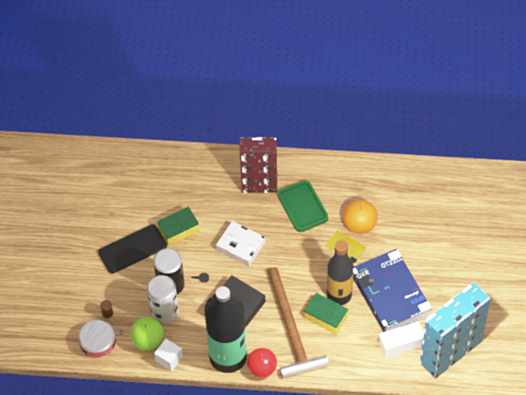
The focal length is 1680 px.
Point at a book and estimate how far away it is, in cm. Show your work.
Location: (390, 291)
Opposite edges: (372, 259), (409, 324)
Span in the image = √((409 − 372)² + (324 − 259)²) = 75 px
Actual span ≈ 18.1 cm
Depth = focal length × actual span ÷ span in the image = 1680 × 18.1 ÷ 75 = 405.4 cm
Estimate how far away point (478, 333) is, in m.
3.84
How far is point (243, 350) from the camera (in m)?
3.83
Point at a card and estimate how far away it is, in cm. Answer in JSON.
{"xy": [353, 245], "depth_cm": 404.6}
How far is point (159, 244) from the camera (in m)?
4.05
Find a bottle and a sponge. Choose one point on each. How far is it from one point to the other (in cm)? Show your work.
Bottle: at (340, 275), depth ≈ 384.2 cm
Sponge: at (178, 225), depth ≈ 404.5 cm
Difference across the image ≈ 39.5 cm
Depth difference = 404.5 − 384.2 = 20.3 cm
Total distance = √(difference across the image² + depth difference²) = √(39.5² + 20.3²) = 44.4 cm
